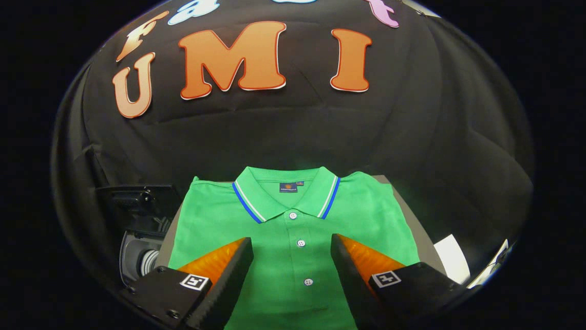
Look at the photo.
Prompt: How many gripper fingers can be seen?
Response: Two gripper fingers can be seen.

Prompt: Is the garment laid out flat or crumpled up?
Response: It is laid out flat.

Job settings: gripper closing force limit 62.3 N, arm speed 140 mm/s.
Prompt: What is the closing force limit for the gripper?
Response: 62.3 N

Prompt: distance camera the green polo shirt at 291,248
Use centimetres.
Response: Measured from the camera, the green polo shirt at 291,248 is 15 cm away.

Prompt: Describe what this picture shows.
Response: A wide-angle view shows a green polo shirt between two black and orange gripper fingers, with large colourful letters on a black cloth behind it.

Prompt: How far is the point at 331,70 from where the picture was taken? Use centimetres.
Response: The point at 331,70 appears at a camera distance of 46 cm.

